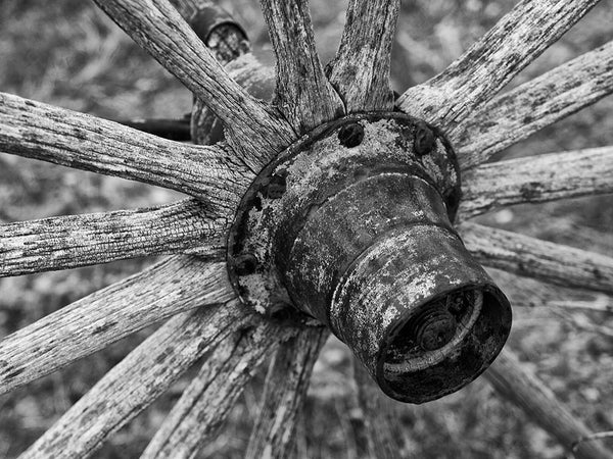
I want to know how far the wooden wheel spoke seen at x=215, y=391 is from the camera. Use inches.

Along the camera's viewing axis, the wooden wheel spoke seen at x=215, y=391 is 34.9 inches out.

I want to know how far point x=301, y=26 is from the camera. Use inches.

Along the camera's viewing axis, point x=301, y=26 is 29.7 inches out.

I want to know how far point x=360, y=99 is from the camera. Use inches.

Along the camera's viewing axis, point x=360, y=99 is 31.6 inches out.

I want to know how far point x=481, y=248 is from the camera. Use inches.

Along the camera's viewing axis, point x=481, y=248 is 36.6 inches out.

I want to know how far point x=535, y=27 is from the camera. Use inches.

Along the camera's viewing axis, point x=535, y=27 is 32.2 inches out.

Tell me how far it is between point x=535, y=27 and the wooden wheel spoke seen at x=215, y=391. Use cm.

The direct distance between point x=535, y=27 and the wooden wheel spoke seen at x=215, y=391 works out to 37.6 centimetres.

